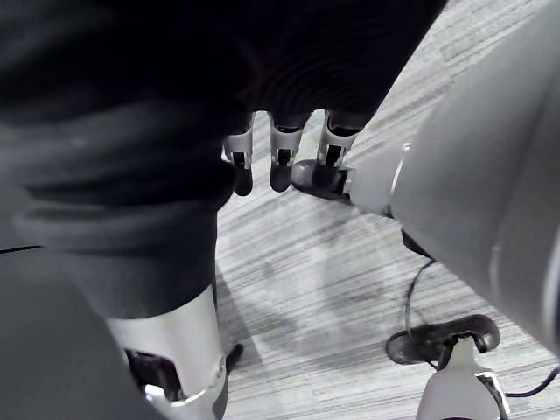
**Question:** From the camera's point of view, which is nearer: point [177, 346] or point [331, 210]?
**Answer:** Point [177, 346]

**Question:** From the camera's point of view, which is nearer: point [430, 281] or point [347, 140]?
**Answer:** Point [347, 140]

**Question:** Range to point [285, 214]?
**Answer:** 22.2 inches

**Question:** Along the viewing direction, how far away is point [387, 269]?
**Answer:** 20.3 inches

**Question:** Depth estimate for point [232, 128], please.
**Answer:** 2.3 inches

**Question:** Length of the straight line joining point [387, 269] and point [430, 281]?
**Answer:** 3.1 inches

